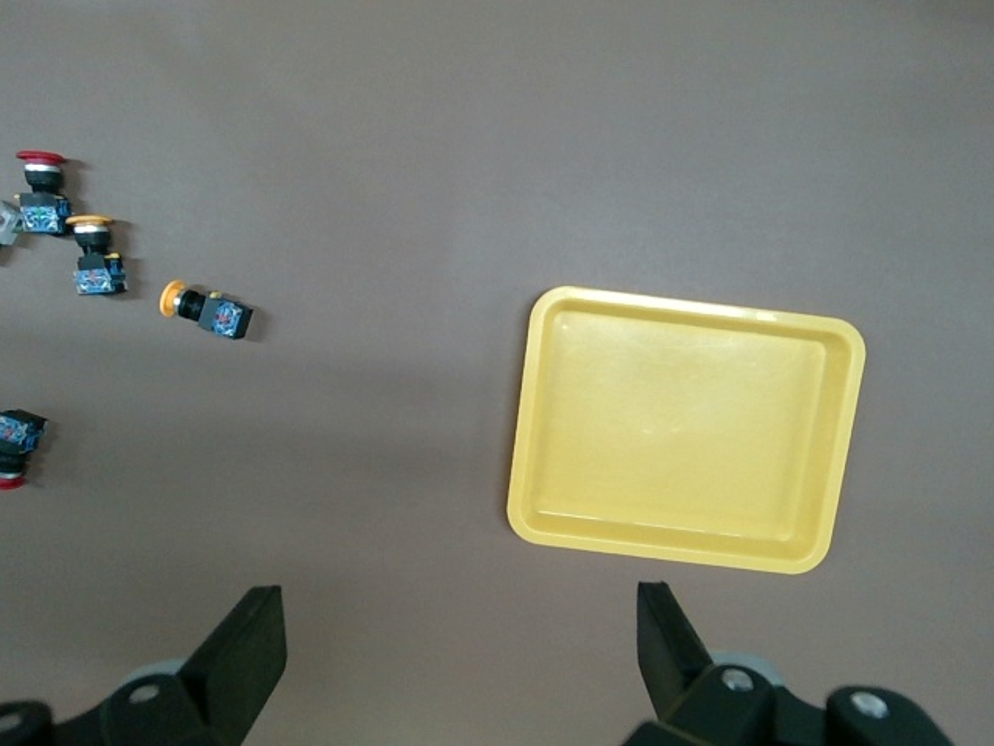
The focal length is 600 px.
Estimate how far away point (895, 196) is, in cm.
59.5
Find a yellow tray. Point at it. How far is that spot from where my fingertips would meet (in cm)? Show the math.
Where the fingertips would meet: at (461, 594), depth ≈ 16.4 cm
Yellow tray: at (685, 426), depth ≈ 62.9 cm
Ahead = object depth - fingertip depth = 62.9 - 16.4 = 46.5 cm
Right of the fingertips ≈ 20.4 cm
Down from the fingertips ≈ -0.6 cm
Straight-line distance = √(ahead² + right² + down²) = √(46.5² + 20.4² + (-0.6)²) = 50.8 cm
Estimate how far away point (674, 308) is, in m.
0.60
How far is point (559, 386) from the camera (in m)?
0.63
